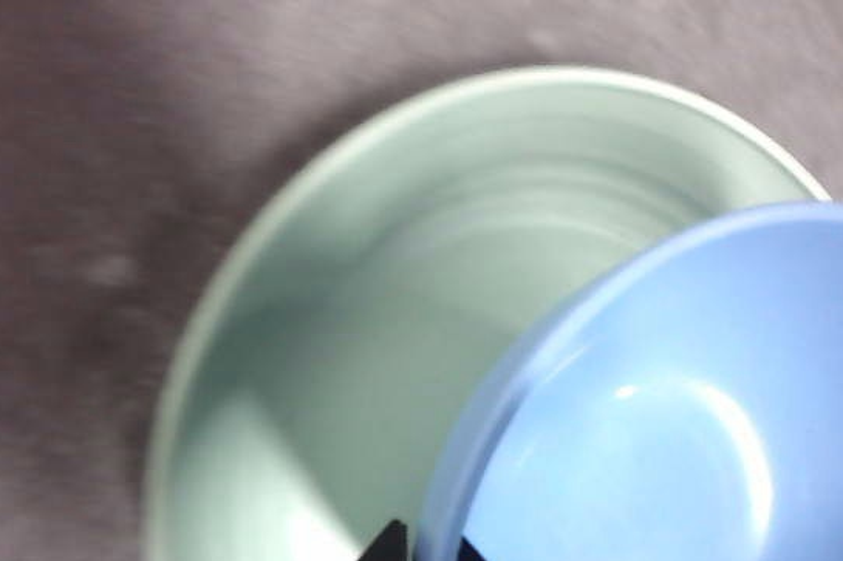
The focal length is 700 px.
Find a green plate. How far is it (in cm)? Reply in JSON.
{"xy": [353, 317], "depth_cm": 17.1}
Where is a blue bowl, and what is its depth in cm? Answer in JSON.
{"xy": [676, 464], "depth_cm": 15.4}
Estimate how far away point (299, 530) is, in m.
0.169
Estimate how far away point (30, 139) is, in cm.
15.8
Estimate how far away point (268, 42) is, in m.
0.172
